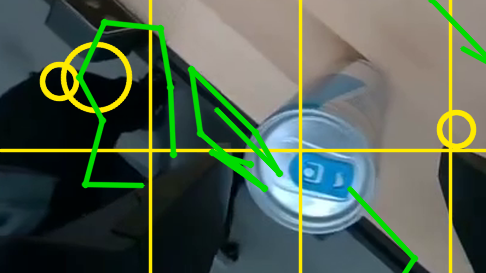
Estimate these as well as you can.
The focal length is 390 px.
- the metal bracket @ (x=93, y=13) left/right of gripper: left
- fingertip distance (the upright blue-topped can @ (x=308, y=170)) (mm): 53
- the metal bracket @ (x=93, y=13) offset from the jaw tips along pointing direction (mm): 174
